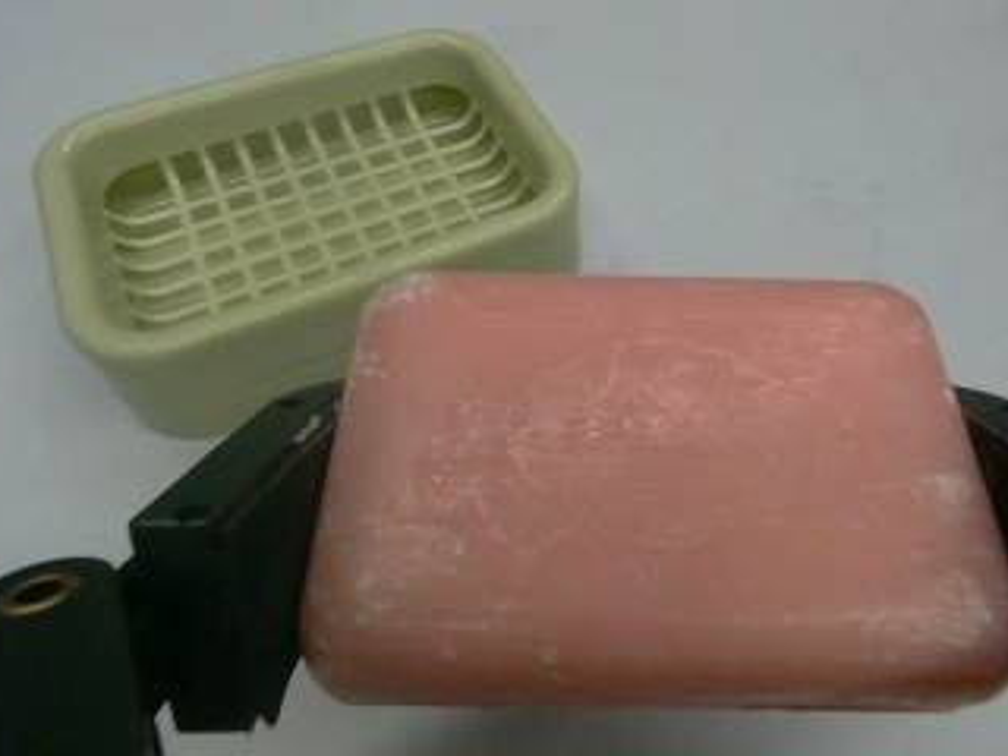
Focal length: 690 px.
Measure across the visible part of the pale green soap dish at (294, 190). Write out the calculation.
True size ≈ 12.1 cm
Edges: (62, 317), (528, 101)
Size in the image = √((528 − 62)² + (317 − 101)²) = 514 px
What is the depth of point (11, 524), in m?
0.152
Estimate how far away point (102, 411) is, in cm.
16.7
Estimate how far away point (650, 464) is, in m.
0.074
